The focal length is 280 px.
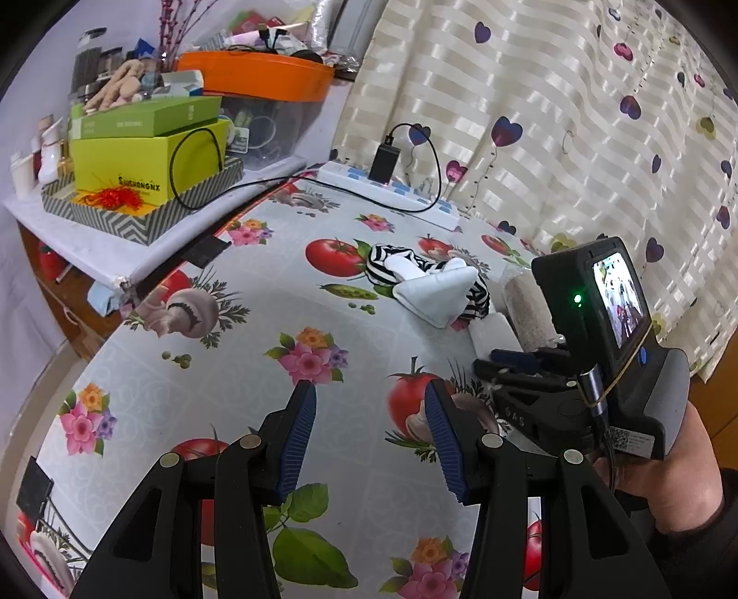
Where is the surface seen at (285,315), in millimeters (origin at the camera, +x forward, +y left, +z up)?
(228, 68, -2)

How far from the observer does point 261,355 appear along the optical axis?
195 millimetres

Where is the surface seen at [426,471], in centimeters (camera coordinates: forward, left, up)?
(16.9, -4.0, -10.7)

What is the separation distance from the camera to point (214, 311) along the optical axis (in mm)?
207

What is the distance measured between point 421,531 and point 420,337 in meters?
0.166

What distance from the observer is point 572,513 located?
41mm

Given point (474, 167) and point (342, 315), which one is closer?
point (342, 315)

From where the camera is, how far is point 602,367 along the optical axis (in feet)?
0.318

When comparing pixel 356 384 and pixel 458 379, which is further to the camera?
pixel 458 379

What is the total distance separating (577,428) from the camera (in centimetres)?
10.3

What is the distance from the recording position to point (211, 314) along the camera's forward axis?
0.204m

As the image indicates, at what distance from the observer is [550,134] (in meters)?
0.384

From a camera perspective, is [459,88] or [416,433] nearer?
[416,433]

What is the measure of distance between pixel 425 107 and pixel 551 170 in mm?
287

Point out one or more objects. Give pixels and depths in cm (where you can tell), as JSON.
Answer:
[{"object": "tomato-and-flower oilcloth", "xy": [231, 369], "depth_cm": 17.9}, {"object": "cloth", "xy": [434, 290], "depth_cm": 25.6}, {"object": "white power strip", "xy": [392, 189], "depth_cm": 45.4}, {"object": "garment", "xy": [378, 262], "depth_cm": 28.1}, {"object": "orange tub", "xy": [258, 74]}]

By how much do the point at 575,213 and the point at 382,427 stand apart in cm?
63.7

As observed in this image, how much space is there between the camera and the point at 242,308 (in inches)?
8.61

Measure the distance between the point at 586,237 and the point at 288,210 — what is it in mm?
657
